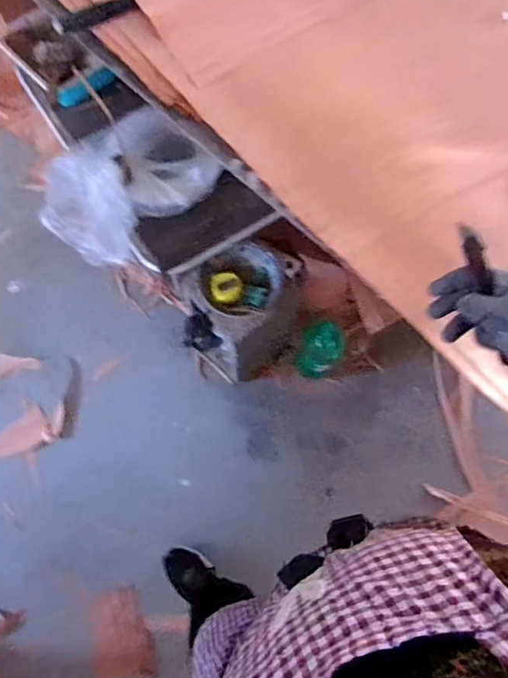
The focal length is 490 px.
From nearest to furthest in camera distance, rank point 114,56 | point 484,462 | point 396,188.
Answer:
1. point 396,188
2. point 114,56
3. point 484,462

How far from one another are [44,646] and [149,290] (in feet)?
3.110

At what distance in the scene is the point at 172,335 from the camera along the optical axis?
4.682ft

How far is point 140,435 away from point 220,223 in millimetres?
781

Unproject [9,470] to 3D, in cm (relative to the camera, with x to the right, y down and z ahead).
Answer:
(-64.3, 34.5, 129.6)

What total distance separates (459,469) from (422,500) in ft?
0.434

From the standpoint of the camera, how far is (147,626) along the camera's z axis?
45.62 inches

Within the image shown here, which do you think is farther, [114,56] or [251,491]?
[251,491]

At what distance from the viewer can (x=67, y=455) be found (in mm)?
1342

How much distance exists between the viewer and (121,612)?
1.186 m

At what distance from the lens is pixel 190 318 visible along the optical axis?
124.6 cm

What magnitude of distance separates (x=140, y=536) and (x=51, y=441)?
351 mm

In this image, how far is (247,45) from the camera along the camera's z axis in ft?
2.328

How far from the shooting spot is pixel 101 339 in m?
1.409

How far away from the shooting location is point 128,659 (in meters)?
1.125

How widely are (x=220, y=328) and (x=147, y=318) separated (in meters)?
0.456

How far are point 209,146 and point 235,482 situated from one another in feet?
3.041

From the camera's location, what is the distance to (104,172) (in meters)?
0.761

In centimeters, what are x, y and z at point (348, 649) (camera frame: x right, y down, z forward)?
(4.9, 16.0, 25.8)

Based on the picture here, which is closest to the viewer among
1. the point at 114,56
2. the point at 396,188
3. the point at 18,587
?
the point at 396,188

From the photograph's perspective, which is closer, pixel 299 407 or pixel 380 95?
pixel 380 95

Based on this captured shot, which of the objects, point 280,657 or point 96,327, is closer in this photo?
point 280,657

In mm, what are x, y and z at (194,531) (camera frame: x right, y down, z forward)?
(-161, 514, 1326)
